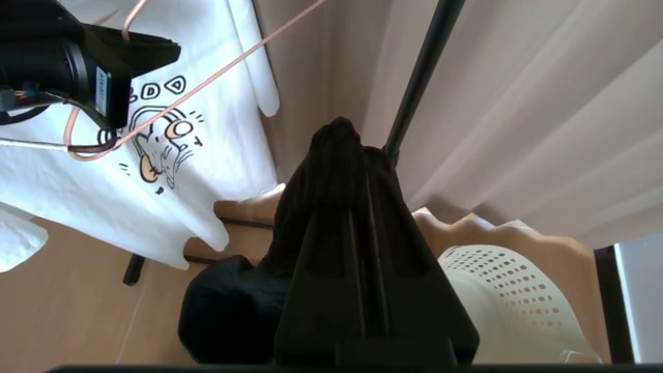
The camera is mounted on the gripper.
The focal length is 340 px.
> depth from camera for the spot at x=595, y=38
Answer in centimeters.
50.8
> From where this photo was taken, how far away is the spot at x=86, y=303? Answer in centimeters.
115.1
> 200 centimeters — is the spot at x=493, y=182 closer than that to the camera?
Yes.
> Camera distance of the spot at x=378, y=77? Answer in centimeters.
63.5
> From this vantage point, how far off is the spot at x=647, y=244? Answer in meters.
1.097
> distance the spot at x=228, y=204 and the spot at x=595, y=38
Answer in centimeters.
117.6
